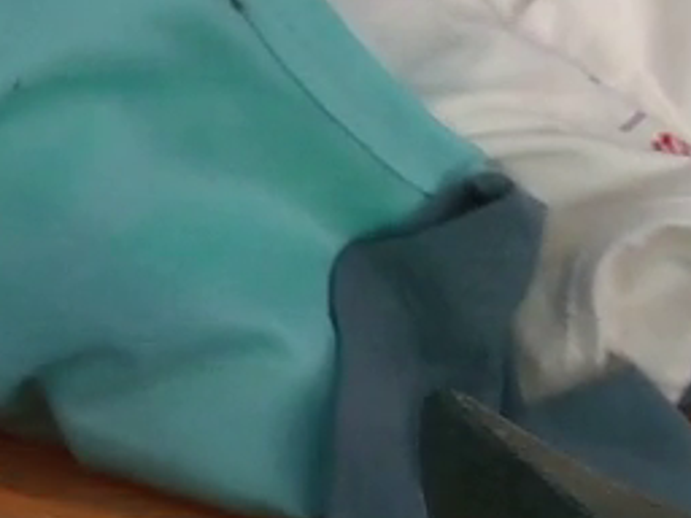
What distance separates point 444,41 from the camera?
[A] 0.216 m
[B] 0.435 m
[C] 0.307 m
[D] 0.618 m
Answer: A
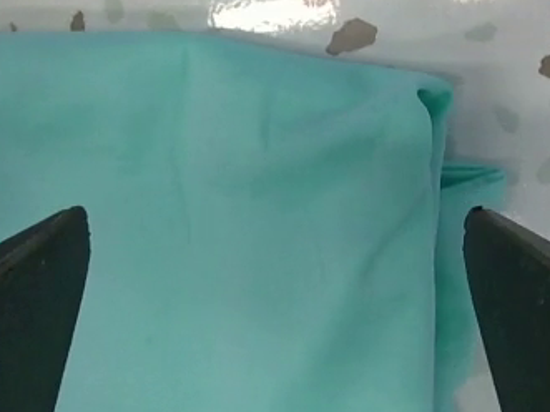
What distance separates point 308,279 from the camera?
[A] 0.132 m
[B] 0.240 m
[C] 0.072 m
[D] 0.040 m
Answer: B
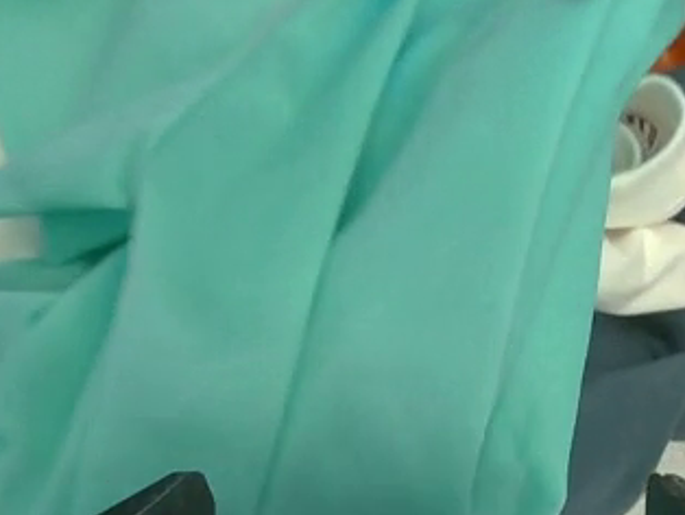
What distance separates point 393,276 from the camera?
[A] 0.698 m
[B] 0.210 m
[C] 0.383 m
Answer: B
